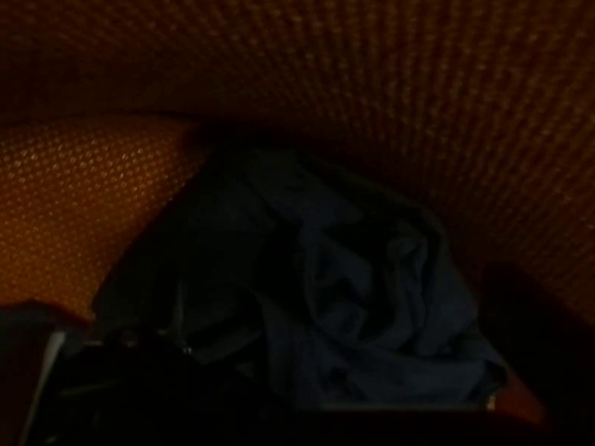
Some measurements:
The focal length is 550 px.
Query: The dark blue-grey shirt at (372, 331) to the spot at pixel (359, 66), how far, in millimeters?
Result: Roughly 135 mm in a straight line.
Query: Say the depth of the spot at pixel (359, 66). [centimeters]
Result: The spot at pixel (359, 66) sits about 18.8 cm away.
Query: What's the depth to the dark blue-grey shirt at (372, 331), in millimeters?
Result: Its depth is about 272 mm.
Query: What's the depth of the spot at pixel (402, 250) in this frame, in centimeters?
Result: I'd estimate 27.3 cm.
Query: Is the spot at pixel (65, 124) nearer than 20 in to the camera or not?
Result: yes
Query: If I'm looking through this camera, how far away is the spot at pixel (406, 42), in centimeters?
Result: About 16.7 cm from the camera.
